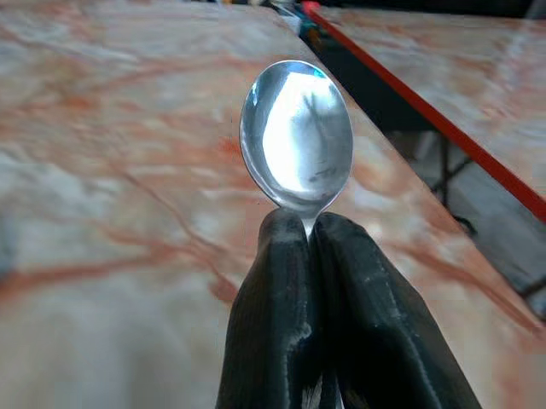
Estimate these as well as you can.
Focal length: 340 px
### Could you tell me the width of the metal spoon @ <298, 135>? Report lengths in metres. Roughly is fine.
0.05 metres

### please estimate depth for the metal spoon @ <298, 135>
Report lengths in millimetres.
118 millimetres

